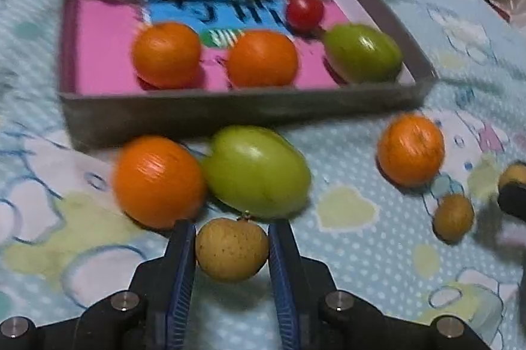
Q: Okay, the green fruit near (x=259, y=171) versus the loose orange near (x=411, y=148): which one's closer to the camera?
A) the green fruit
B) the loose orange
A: A
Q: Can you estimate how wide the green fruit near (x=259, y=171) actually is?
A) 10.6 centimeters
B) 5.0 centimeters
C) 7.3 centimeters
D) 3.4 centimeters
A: B
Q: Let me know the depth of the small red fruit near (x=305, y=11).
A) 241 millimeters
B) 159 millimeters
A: A
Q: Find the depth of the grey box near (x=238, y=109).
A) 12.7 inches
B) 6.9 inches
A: B
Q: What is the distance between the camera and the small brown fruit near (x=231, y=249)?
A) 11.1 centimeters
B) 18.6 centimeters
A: A
